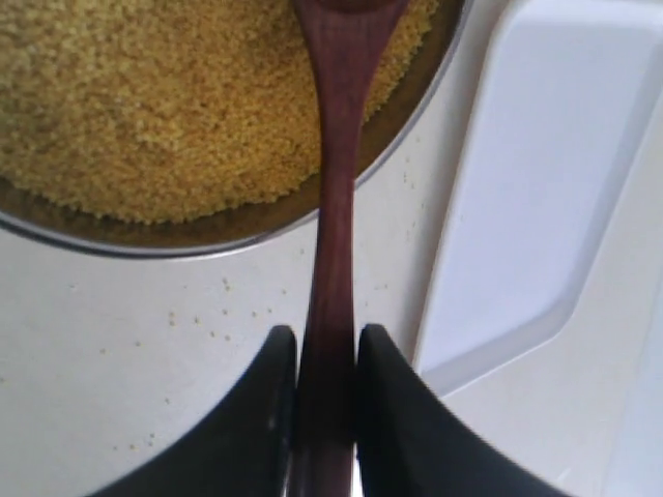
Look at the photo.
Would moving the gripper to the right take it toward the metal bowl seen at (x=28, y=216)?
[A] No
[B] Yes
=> A
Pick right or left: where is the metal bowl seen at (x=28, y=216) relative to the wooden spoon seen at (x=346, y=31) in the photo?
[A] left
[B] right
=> A
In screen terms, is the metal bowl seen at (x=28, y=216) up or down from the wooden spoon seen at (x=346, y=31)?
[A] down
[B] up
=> A
